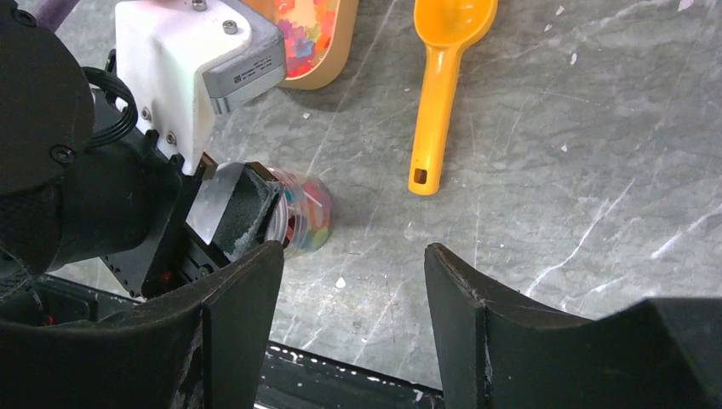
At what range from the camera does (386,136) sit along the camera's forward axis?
0.326 metres

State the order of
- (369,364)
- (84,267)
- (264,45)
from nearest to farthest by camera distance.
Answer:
1. (264,45)
2. (369,364)
3. (84,267)

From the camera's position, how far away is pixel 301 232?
0.298 m

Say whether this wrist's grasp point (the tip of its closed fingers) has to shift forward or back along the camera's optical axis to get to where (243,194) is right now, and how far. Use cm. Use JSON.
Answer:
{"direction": "forward", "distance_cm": 2.8}

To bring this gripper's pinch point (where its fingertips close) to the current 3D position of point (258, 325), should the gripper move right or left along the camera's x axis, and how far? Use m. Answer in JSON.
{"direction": "left", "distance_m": 0.029}

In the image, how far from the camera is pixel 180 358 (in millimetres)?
69

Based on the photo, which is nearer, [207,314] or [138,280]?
[207,314]

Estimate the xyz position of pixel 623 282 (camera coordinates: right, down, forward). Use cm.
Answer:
(18.8, 5.8, 26.8)

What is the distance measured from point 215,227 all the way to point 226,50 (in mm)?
87

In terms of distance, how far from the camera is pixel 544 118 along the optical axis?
28.5 centimetres

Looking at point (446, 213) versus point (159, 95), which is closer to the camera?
point (159, 95)

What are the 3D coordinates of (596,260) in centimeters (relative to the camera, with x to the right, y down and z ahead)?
(17.1, 4.3, 27.4)

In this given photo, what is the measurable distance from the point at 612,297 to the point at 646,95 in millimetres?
149

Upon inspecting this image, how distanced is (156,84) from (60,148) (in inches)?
1.73

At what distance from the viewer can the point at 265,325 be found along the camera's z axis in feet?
0.410

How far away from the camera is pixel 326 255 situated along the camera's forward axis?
345 millimetres

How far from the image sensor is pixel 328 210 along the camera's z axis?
13.09 inches

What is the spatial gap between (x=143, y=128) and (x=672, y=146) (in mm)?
331

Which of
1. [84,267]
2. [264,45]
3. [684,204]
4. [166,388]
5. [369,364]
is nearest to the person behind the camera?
[166,388]

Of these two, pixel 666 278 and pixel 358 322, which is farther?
pixel 358 322

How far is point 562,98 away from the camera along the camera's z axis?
28.1cm

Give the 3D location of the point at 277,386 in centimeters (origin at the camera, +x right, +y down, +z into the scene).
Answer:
(-8.8, 18.1, 36.2)

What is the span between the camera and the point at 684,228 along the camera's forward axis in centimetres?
25.6

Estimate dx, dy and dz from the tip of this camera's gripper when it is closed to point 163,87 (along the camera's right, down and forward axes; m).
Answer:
(-0.078, -0.066, 0.001)

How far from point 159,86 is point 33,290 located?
48.4 cm

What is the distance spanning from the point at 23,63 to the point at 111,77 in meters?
0.045

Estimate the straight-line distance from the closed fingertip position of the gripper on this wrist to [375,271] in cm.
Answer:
18.6
